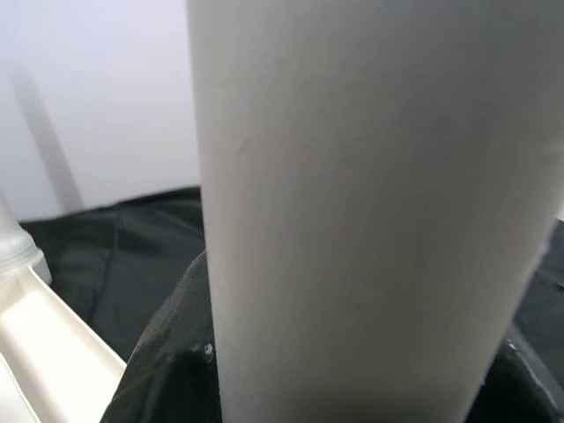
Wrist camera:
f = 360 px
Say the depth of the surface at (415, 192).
4.5 centimeters
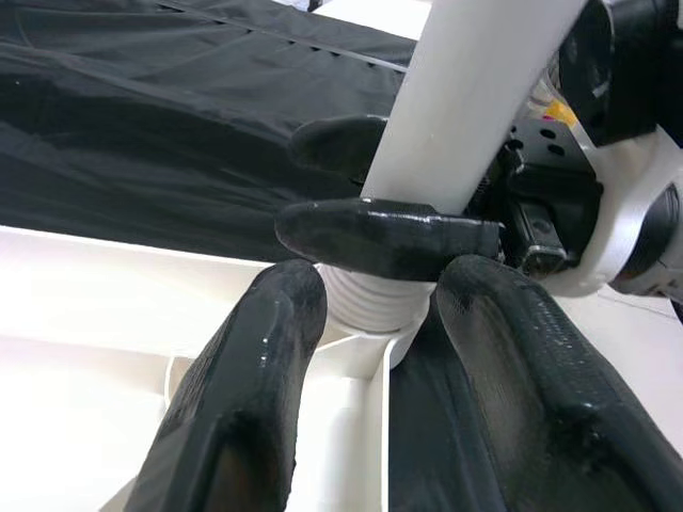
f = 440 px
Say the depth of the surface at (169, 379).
19.6 centimeters
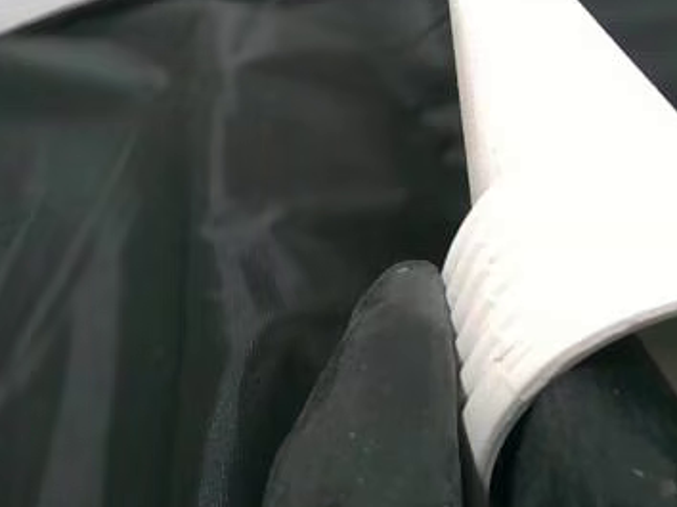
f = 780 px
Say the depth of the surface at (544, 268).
6.8 centimeters
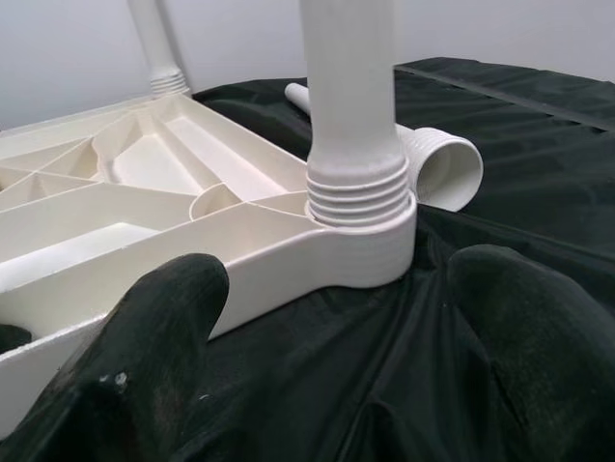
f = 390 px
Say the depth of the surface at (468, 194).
22.8 centimeters
